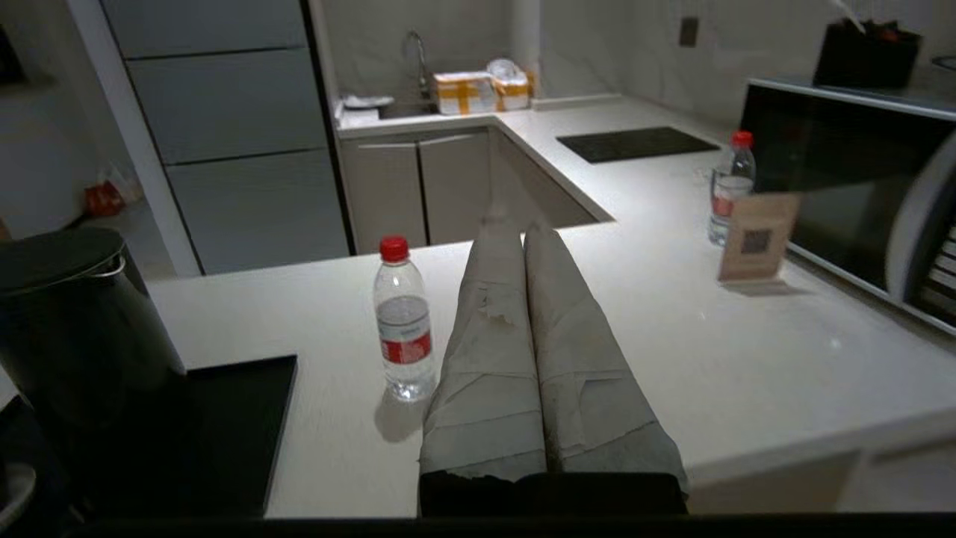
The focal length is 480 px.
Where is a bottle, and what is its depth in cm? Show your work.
Location: (402, 321)
Endpoints: (376, 323), (430, 315)
Apparent size = √((430 − 376)² + (323 − 315)²) = 55 px
Real size ≈ 6.3 cm
Depth = focal length × real size ÷ apparent size = 480 × 6.3 ÷ 55 = 55.0 cm
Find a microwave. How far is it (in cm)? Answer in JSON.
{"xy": [844, 187], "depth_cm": 77.0}
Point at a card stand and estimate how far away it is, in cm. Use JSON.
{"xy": [753, 238], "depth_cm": 79.5}
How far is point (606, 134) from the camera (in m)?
1.684
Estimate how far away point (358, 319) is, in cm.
77.1
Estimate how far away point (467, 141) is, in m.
2.054
